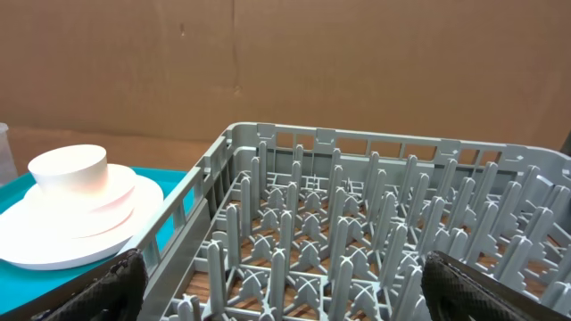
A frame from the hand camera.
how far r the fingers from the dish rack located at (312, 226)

The fingertips are 27.6 cm from the dish rack.

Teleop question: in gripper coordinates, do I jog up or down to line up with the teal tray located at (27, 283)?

In the gripper's frame, the vertical direction toward the teal tray located at (27, 283) is down.

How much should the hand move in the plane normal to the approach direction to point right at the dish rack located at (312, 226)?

You'd move 3.6 cm to the right and 15.7 cm down.

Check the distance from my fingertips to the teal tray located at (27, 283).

Approximately 33.8 cm.

